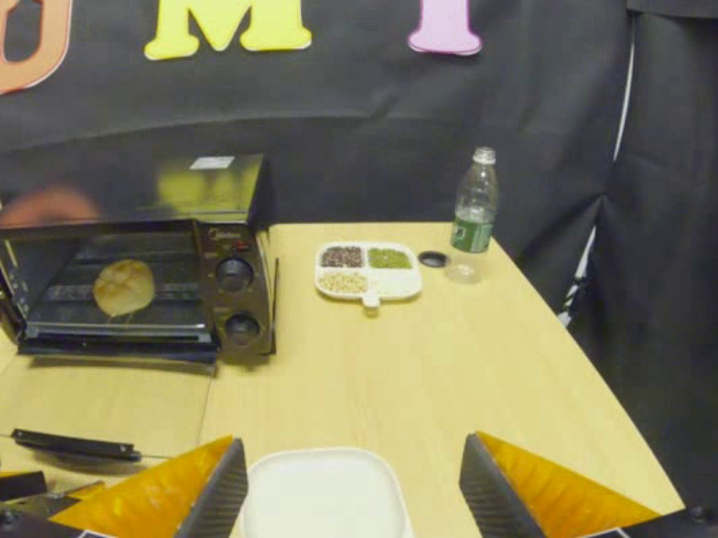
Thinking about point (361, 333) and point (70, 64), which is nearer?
point (361, 333)

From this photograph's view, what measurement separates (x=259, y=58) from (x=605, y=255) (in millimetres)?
939

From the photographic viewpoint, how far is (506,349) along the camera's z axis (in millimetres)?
507

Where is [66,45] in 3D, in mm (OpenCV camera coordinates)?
(-605, -540, 624)

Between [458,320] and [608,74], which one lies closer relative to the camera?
[458,320]

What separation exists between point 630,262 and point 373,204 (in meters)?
0.615

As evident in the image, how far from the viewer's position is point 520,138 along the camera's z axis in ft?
2.921

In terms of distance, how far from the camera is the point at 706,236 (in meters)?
0.617

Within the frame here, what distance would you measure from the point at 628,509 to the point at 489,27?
0.992 meters

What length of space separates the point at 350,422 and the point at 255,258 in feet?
0.679

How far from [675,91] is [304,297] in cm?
86.1

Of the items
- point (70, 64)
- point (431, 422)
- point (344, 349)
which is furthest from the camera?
point (70, 64)

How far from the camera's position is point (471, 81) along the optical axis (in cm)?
83.3

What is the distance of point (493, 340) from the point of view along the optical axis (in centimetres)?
52.1

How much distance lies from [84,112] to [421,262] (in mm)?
772

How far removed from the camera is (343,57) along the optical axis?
0.791 meters

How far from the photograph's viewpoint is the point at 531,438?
384mm

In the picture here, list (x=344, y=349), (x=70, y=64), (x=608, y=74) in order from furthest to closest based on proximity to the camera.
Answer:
1. (x=608, y=74)
2. (x=70, y=64)
3. (x=344, y=349)

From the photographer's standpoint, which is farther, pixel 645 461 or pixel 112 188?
pixel 112 188

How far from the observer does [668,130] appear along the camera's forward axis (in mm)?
675

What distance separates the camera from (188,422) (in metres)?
0.388

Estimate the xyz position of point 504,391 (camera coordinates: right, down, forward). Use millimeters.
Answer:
(163, 154, 445)

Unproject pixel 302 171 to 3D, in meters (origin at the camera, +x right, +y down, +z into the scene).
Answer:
(-0.118, -0.235, 0.891)
